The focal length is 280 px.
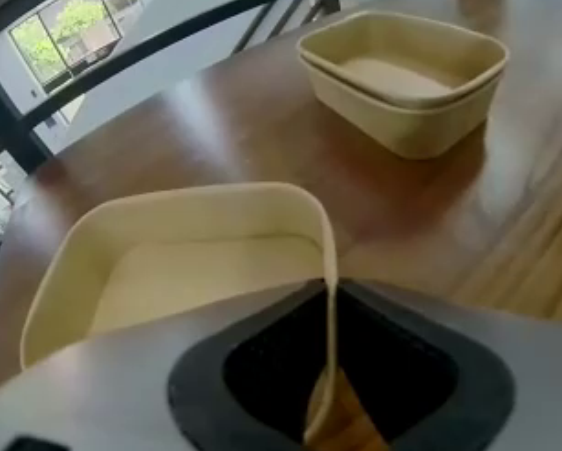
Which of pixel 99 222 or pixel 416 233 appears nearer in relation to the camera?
pixel 416 233

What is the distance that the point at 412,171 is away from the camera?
0.166 metres

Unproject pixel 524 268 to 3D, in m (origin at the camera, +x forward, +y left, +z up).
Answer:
(0.110, -0.117, -0.029)

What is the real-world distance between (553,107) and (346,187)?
0.618ft

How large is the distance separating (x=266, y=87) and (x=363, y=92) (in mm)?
166

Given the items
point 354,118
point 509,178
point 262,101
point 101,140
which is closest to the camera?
point 509,178

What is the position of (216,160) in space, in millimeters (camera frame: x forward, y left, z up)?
(240, 57, 55)

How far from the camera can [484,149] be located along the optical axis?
6.01 inches

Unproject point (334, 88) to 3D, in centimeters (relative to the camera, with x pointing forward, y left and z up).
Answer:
(19.0, -3.9, 10.3)

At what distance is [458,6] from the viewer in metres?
0.297

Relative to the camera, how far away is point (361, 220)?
16.1cm

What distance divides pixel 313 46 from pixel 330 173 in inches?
5.30

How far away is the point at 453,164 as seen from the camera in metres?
0.157

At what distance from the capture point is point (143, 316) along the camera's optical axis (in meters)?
0.176

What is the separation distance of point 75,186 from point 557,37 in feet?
2.037

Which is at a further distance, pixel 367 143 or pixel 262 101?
pixel 262 101

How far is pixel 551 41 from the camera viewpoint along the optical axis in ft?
0.598

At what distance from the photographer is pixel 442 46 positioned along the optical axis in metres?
0.174

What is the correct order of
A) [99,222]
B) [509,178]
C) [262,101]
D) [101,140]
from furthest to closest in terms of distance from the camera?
[101,140]
[262,101]
[99,222]
[509,178]

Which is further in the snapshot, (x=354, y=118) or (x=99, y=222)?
(x=354, y=118)

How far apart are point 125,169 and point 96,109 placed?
2.032 meters

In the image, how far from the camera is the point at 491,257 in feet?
0.395

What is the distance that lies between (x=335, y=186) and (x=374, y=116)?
56 millimetres
